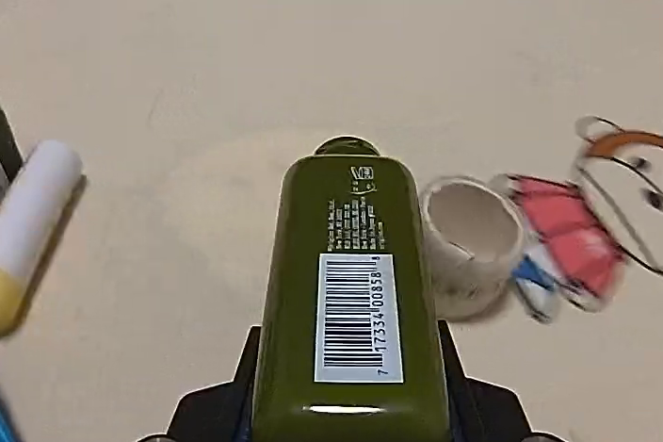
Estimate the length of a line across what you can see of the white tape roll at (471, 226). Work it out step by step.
Physical size ≈ 3.7 cm
Edges: (465, 178), (487, 308)
Size in pixels = √((487 - 465)² + (308 - 178)²) = 132 px
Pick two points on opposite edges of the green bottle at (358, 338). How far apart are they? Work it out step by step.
Physical size ≈ 2.9 cm
Edges: (261, 338), (438, 338)
Size in pixels = 438 - 261 = 177 px
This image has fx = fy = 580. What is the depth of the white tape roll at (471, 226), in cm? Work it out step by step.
Distance from the camera = focal length × physical size / size in pixels = 580 × 3.7 / 132 = 16.3 cm
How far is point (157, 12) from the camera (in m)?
0.267
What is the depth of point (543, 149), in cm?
21.5
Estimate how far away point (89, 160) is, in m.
0.195
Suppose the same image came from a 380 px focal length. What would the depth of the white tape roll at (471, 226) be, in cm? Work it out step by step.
Distance from the camera = focal length × physical size / size in pixels = 380 × 3.7 / 132 = 10.7 cm
